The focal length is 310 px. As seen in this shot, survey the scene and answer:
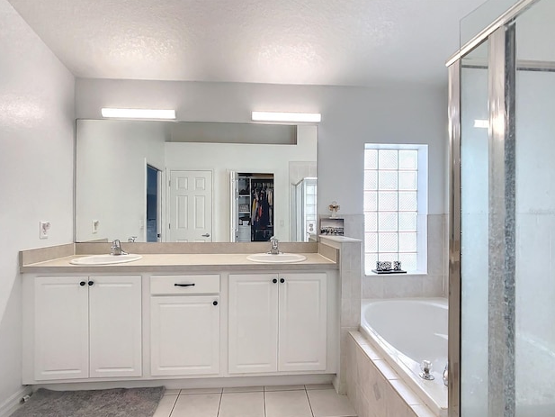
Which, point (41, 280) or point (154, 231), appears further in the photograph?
point (154, 231)

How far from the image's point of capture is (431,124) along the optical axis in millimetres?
2843

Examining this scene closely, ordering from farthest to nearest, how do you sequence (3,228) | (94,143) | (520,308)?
(94,143), (3,228), (520,308)

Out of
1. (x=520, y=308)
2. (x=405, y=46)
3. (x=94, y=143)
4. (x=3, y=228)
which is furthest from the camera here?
(x=94, y=143)

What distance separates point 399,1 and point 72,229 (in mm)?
2838

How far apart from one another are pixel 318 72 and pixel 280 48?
48 centimetres

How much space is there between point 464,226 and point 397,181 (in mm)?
2006

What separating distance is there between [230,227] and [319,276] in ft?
3.07

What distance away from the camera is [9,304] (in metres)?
1.84

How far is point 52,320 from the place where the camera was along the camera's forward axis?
6.56 feet

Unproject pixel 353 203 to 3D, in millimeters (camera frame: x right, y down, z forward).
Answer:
(675, -47, 2775)

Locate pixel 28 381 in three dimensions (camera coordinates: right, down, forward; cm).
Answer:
(-161, 111, 197)

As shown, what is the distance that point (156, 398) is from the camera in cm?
199

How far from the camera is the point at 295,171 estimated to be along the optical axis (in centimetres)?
275

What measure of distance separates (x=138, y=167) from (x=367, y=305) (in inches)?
89.5

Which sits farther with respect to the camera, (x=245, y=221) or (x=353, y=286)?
(x=245, y=221)

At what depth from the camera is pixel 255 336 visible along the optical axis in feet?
6.93

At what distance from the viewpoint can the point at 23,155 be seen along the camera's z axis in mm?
1936

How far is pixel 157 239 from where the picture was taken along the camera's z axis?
8.73 ft

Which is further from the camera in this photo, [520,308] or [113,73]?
[113,73]

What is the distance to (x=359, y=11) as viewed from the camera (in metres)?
1.77

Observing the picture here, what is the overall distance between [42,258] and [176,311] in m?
1.01

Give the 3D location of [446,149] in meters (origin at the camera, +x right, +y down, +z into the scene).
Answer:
(1.55, -0.53, 2.85)
